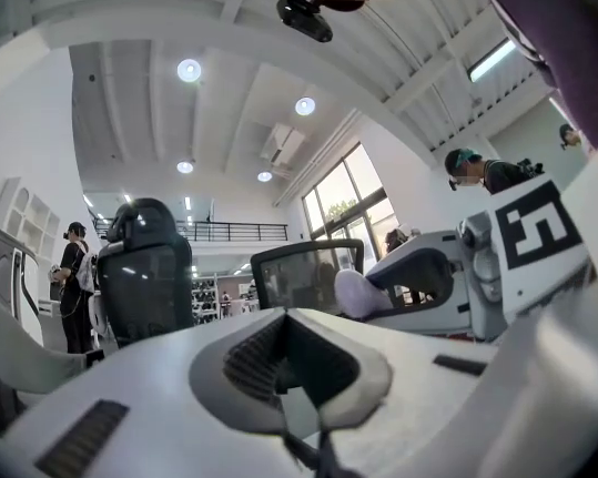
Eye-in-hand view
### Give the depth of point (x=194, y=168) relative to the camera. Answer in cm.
462.4

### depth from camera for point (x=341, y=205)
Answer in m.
4.956

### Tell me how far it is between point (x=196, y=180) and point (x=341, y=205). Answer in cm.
470.3

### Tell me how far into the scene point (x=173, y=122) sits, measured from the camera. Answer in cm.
318.5

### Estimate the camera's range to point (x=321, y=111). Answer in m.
3.947

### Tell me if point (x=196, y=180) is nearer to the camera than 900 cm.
Yes.

